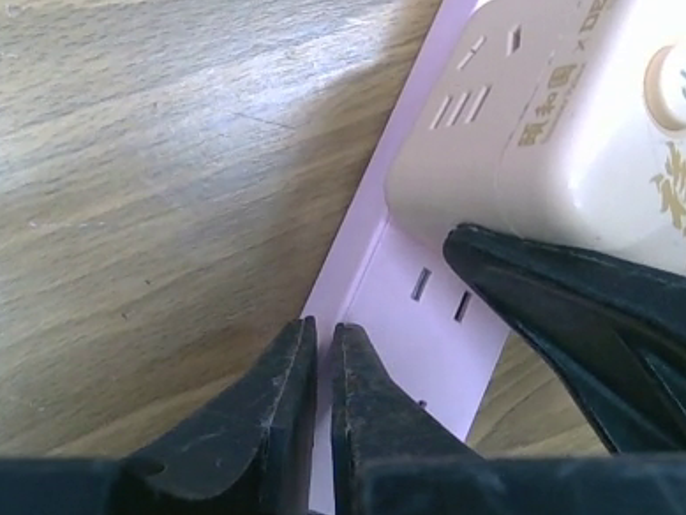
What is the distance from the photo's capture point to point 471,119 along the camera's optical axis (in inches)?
5.38

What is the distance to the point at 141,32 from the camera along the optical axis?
0.518ft

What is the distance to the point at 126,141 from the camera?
158 mm

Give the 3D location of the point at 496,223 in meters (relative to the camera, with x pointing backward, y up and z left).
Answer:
(-0.122, 0.006, -0.027)

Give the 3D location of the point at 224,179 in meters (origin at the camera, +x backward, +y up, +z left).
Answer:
(-0.167, 0.019, 0.028)

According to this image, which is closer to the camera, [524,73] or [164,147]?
[524,73]

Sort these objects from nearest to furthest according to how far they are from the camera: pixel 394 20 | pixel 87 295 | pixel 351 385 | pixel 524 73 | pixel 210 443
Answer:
pixel 210 443 < pixel 351 385 < pixel 524 73 < pixel 87 295 < pixel 394 20

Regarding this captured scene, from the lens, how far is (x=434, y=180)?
0.455ft

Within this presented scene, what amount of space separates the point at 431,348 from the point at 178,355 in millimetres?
60

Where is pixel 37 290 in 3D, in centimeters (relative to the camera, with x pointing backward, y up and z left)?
(-15.2, -0.7, 6.7)

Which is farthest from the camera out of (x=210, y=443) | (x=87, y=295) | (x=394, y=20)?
(x=394, y=20)

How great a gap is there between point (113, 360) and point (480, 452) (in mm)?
105

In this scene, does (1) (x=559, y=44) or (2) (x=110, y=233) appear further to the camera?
(2) (x=110, y=233)

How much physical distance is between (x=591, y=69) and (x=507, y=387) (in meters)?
0.115

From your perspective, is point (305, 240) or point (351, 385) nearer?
point (351, 385)

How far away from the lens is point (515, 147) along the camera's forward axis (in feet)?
0.383

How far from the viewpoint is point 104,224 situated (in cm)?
15.7

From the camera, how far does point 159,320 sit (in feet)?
0.532

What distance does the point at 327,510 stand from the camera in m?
0.154

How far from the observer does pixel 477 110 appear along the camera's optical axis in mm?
137

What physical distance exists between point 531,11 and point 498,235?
0.161 feet

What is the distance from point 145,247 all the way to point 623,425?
0.354ft

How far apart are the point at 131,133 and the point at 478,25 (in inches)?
3.27
